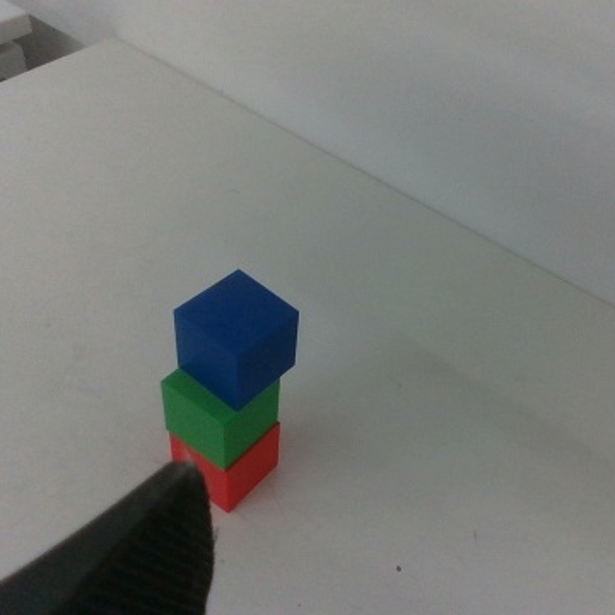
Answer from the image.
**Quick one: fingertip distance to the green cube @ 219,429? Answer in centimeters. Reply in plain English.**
Distance from the claw tips to the green cube @ 219,429 is estimated at 35.5 centimeters.

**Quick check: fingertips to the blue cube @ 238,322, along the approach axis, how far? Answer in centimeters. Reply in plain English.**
For the fingertips to be even with the blue cube @ 238,322, the arm must advance 30.9 centimeters.

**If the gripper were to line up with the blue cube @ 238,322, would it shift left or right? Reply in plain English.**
Relative to the end effector, the blue cube @ 238,322 falls on the left.

